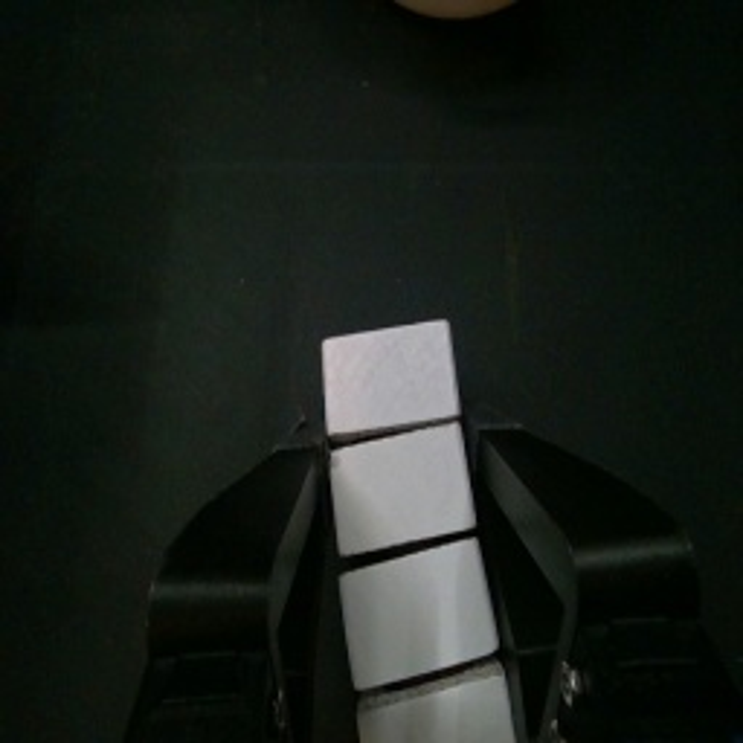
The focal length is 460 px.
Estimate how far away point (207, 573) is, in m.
0.072
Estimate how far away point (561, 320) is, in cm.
15.1
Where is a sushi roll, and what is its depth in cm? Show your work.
Pixel: (404, 494)
Endpoints: (334, 503), (465, 475)
Size in pixels = √((465 − 334)² + (503 − 475)²) = 134 px
Real size ≈ 3.3 cm
Depth = focal length × real size ÷ size in pixels = 460 × 3.3 ÷ 134 = 11.3 cm
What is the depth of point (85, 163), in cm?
18.8
